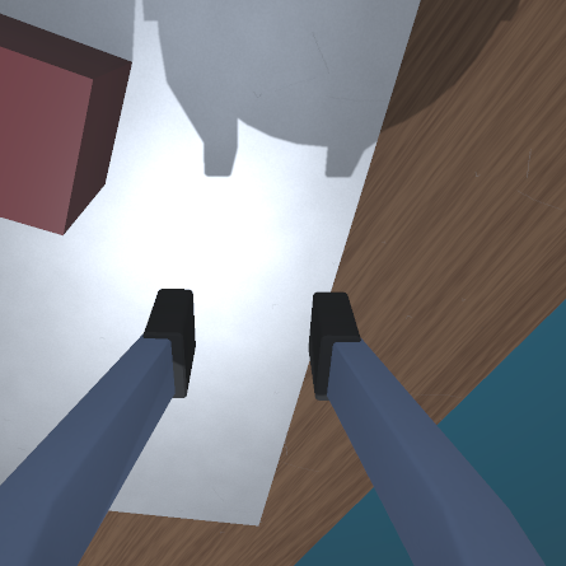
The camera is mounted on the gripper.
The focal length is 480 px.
sensor-to-cube at (8,116) distance:
11.3cm
straight-line distance the point at (510,298) to the cube at (8,116):
19.6cm
farther from camera (the point at (112,285) vs the point at (265,388)):
The point at (265,388)
the point at (288,23) observed depth:
14.6cm
